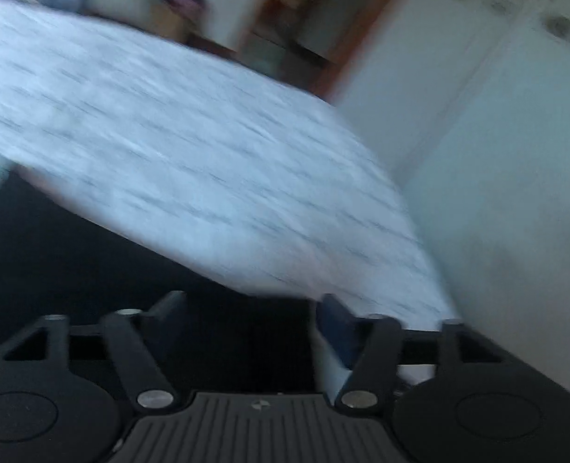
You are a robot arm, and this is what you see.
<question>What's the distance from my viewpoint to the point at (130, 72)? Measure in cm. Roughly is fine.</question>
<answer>~43 cm</answer>
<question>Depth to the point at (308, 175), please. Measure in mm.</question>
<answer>~474 mm</answer>
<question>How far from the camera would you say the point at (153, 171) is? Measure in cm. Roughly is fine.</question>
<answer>~33 cm</answer>
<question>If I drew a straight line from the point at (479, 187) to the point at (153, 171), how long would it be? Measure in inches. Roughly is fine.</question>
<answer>~28 in</answer>
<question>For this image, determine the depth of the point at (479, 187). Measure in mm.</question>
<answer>~721 mm</answer>
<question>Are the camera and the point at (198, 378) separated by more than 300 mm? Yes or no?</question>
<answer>no</answer>
